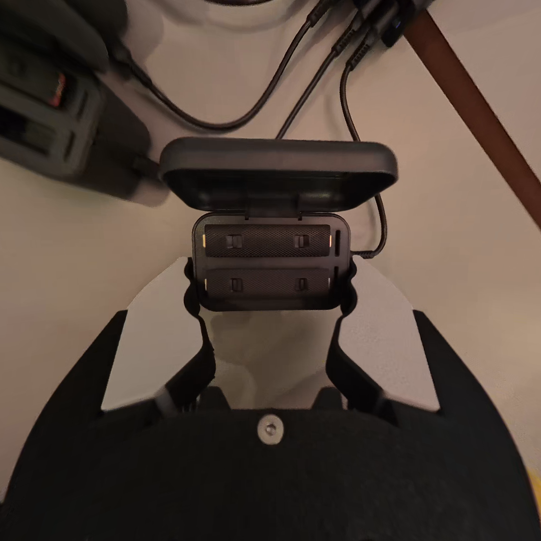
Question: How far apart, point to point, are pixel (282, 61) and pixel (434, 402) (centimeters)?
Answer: 17.7 cm

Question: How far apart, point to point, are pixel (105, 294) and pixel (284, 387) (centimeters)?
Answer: 14.4 cm

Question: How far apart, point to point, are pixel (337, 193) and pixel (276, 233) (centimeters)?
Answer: 3.1 cm

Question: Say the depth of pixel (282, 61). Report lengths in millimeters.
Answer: 133 mm

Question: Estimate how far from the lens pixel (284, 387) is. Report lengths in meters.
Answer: 0.174 m

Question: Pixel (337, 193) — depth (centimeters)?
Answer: 9.6 cm

